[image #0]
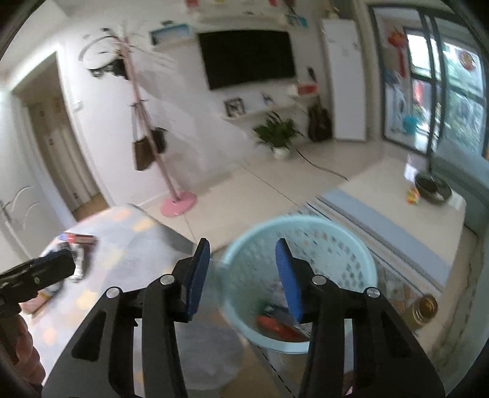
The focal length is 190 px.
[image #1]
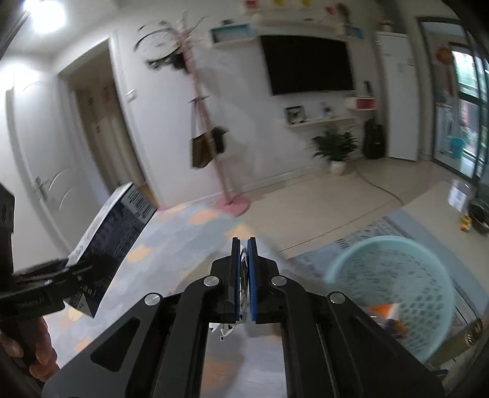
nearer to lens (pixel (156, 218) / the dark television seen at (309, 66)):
pixel (156, 218)
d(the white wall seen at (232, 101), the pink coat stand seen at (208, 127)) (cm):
41
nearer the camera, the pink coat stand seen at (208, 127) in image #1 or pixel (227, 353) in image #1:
pixel (227, 353) in image #1
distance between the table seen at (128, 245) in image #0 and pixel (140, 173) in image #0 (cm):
159
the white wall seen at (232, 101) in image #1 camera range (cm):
153
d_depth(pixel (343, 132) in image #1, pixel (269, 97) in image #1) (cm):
31
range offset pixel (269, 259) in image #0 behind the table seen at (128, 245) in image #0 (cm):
14
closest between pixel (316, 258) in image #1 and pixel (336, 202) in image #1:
pixel (316, 258) in image #1
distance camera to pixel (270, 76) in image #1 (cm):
142
